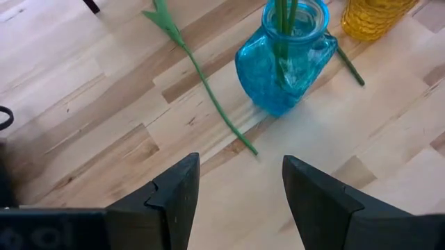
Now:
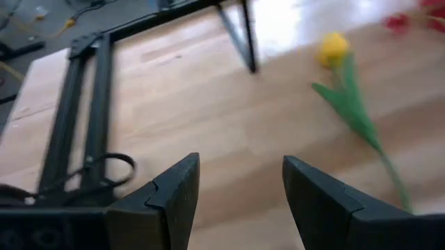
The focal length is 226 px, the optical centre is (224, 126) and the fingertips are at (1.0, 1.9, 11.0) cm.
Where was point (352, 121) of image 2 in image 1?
[168, 31]
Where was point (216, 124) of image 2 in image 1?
[75, 61]
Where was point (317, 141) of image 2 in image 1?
[149, 53]
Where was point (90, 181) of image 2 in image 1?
out of view
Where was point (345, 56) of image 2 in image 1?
out of view
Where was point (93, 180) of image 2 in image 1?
out of view
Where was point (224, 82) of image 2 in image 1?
[72, 25]
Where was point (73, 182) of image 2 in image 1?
out of view
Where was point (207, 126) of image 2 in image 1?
[67, 66]
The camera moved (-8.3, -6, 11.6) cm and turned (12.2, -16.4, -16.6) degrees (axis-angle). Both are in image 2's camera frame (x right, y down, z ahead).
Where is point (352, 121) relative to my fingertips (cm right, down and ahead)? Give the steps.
Match in image 1: (168, 31)
Lens distortion: small
Corrected for the turn = (168, 31) rotated by (-12.2, 16.4, 16.6) degrees = (255, 82)
Disparity in x = 255 - 352 = -97 px
Pixels from centre = 255 - 224 = 31 px
Depth = (focal length * move right - pixels from centre * move ahead) / disparity = (226 * (-8.3) - 31 * 11.6) / (-97) = (-1875.8 - 359.6) / (-97) = -2235.4 / (-97) = 23.0 cm
Right of the camera: about 13.2 cm
Down from the camera: about -0.6 cm
From the fingertips = (right, down, depth) - fingertips = (13.2, -0.6, 23.0) - (1.0, 1.9, 11.0) = (12.2, -2.5, 12.0) cm
Is that point where the fingertips would close? no
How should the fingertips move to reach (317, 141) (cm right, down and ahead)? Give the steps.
Match in image 1: (149, 53)
Lens distortion: small
Corrected for the turn = (149, 53) rotated by (-12.2, 16.4, 16.6) degrees = (233, 97)
Disparity in x = 233 - 317 = -84 px
Pixels from centre = 233 - 224 = 9 px
Depth = (focal length * move right - pixels from centre * move ahead) / disparity = (226 * (-8.3) - 9 * 11.6) / (-84) = (-1875.8 - 104.4) / (-84) = -1980.2 / (-84) = 23.6 cm
Right of the camera = (x - centre x) * depth / focal length = (317 - 224) * 23.6 / 226 = 9.7 cm
Down from the camera = (y - centre y) * depth / focal length = (141 - 126) * 23.6 / 226 = 1.6 cm
From the fingertips = (right, down, depth) - fingertips = (9.7, 1.6, 23.6) - (1.0, 1.9, 11.0) = (8.7, -0.3, 12.6) cm
Is that point where the fingertips would close? no
